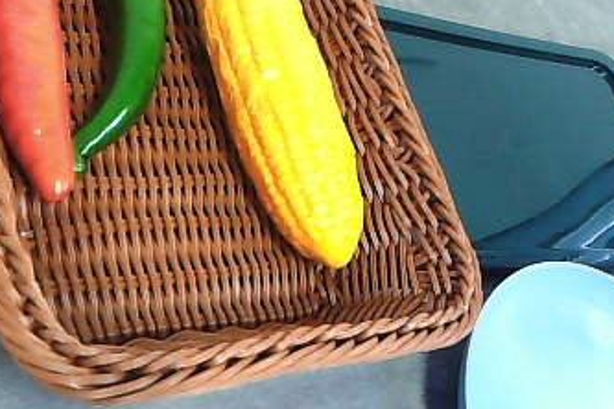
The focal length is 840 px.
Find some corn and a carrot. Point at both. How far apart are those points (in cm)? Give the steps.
Corn: at (279, 104), depth ≈ 34.1 cm
Carrot: at (10, 17), depth ≈ 30.2 cm
Offset in the image plane ≈ 9.8 cm
Depth offset = 34.1 - 30.2 = 3.9 cm
Straight-line distance = √(offset in the image plane² + depth offset²) = √(9.8² + 3.9²) = 10.5 cm
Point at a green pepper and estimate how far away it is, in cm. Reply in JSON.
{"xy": [120, 10], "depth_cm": 34.2}
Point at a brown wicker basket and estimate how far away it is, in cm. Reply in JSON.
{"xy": [249, 332], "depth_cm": 29.5}
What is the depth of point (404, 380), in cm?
38.9
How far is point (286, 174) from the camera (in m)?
0.34
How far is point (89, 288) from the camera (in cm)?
31.0
